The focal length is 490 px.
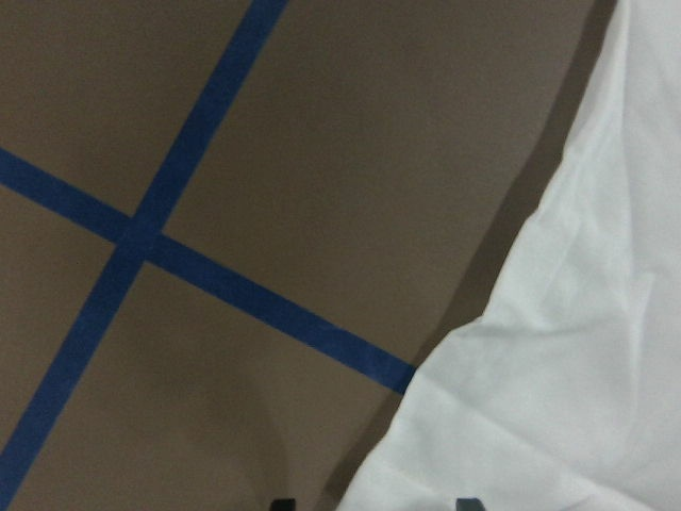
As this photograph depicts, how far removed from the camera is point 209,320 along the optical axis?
15.9 centimetres

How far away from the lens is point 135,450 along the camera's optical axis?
15.9 cm

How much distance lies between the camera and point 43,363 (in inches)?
6.20

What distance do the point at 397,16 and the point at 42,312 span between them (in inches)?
5.86

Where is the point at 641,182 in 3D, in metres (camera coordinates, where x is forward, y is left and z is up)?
(0.165, -0.100, 0.025)

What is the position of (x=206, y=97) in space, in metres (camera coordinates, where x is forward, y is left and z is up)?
(0.159, 0.043, 0.052)

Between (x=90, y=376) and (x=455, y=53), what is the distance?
15.8cm

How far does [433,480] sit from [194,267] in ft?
0.341

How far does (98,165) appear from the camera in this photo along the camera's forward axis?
158mm

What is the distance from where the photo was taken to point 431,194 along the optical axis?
0.163m

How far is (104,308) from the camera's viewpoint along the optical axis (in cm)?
15.8

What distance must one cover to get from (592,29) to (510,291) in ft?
0.301

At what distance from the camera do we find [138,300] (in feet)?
0.520

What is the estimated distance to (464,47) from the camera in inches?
6.40

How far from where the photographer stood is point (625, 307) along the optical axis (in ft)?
0.538

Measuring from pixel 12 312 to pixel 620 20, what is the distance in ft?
0.719

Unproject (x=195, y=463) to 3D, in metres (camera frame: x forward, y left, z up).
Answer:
(0.160, 0.047, -0.066)

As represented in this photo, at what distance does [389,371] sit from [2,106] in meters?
0.150
